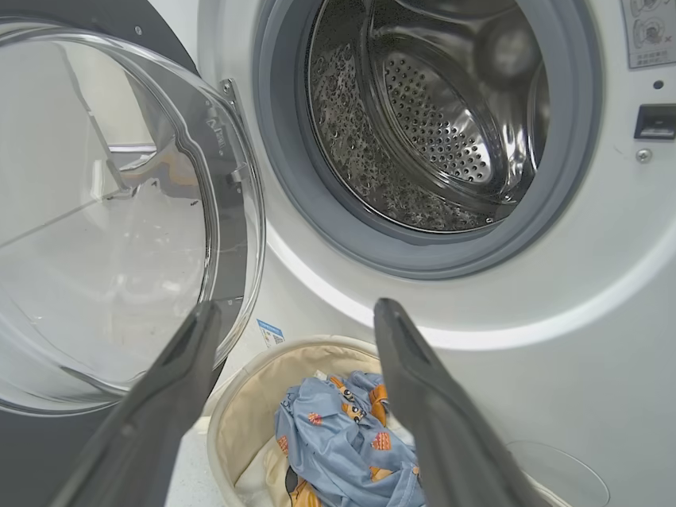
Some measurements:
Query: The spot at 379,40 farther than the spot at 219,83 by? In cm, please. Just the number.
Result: 18.9
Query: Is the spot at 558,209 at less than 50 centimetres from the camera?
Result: Yes
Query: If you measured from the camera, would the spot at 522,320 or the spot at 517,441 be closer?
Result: spot at 522,320
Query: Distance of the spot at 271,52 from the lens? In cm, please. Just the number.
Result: 37.9
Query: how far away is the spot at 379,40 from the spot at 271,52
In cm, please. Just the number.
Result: 30.6
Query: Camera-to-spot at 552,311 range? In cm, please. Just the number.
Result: 34.5
